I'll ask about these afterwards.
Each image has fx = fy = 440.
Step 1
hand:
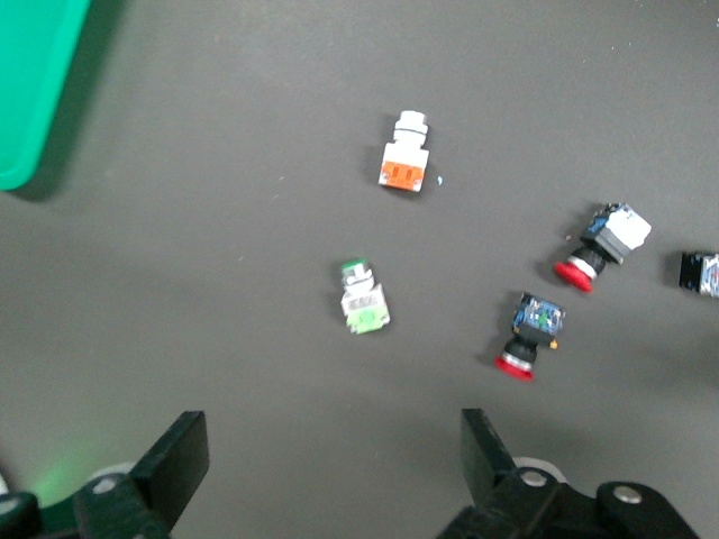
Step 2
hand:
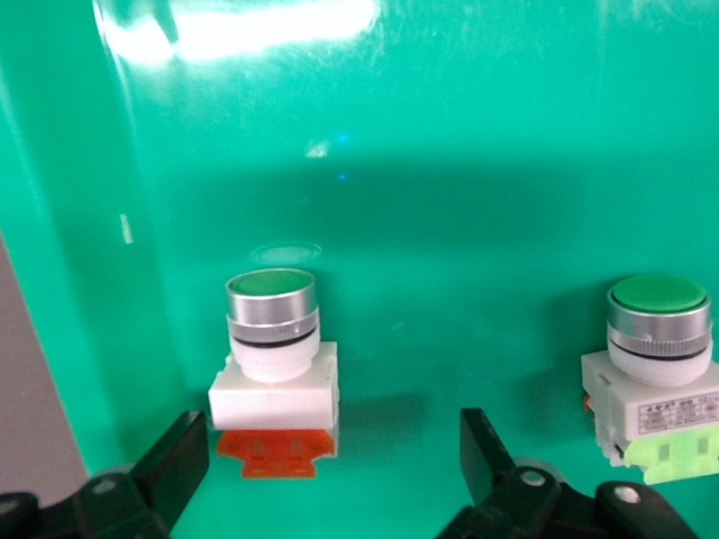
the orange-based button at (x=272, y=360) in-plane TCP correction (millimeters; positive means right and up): -17, 39
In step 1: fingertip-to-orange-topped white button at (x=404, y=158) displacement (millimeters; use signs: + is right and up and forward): 45, 142, 214
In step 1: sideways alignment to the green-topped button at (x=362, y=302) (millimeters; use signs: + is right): 9
